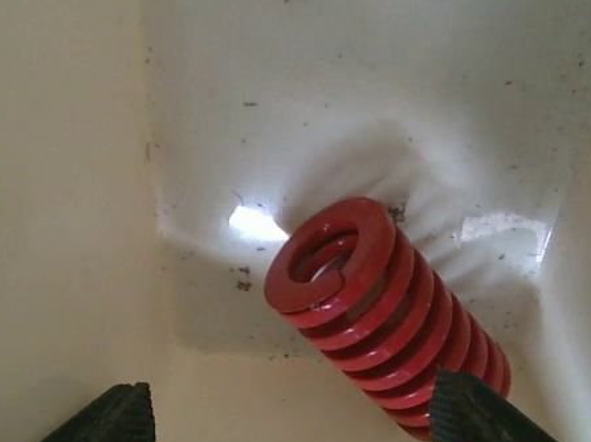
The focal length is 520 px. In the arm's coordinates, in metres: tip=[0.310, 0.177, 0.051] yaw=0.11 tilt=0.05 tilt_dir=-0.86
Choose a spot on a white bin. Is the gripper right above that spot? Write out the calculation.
White bin: pixel (17, 175)
Going straight down, the gripper lands at: (280, 288)
Error right in the image ≈ -0.035 m
Error up in the image ≈ 0.049 m
Image right, in the arm's axes = (cos(yaw), sin(yaw)) = (cos(0.11), sin(0.11)) = (0.994, 0.110)
Image up, in the arm's axes = (-sin(yaw), cos(yaw)) = (-0.110, 0.994)
Move = error right × image right + error up × image up = -0.035 × (0.994, 0.110) + 0.049 × (-0.110, 0.994) = (-0.040, 0.045) m
Target = tip + move = (0.310, 0.177) + (-0.040, 0.045) = (0.270, 0.222) m
Distance to move = √((-0.040)² + 0.045²) = 0.060 m
Lined up (within 0.02 m)? 0.060 ≥ 0.02, so no
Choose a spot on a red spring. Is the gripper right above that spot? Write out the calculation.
Red spring: pixel (388, 307)
Going straight down, the gripper lands at: (280, 288)
Error right in the image ≈ 0.019 m
Error up in the image ≈ 0.017 m (measured in the arm's xy plane; from this camera angle, the point appears below the landing spot)
Image right, in the arm's axes = (cos(yaw), sin(yaw)) = (cos(0.11), sin(0.11)) = (0.994, 0.110)
Image up, in the arm's axes = (-sin(yaw), cos(yaw)) = (-0.110, 0.994)
Move = error right × image right + error up × image up = 0.019 × (0.994, 0.110) + 0.017 × (-0.110, 0.994) = (0.017, 0.019) m
Target = tip + move = (0.310, 0.177) + (0.017, 0.019) = (0.327, 0.196) m
Distance to move = √(0.017² + 0.019²) = 0.025 m
Lined up (within 0.02 m)? 0.025 ≥ 0.02, so no
